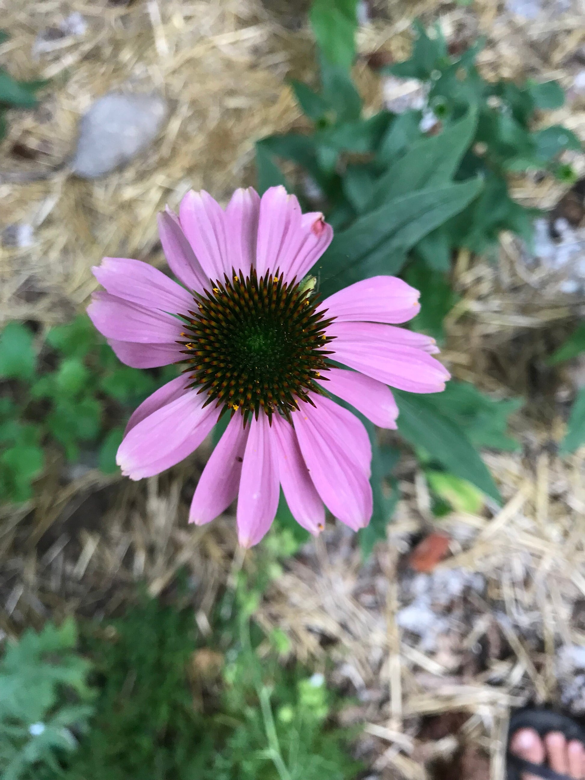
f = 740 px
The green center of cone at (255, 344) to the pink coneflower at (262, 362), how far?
around 0.005 m
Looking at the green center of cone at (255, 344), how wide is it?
around 0.037 m
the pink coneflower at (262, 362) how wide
around 0.094 m
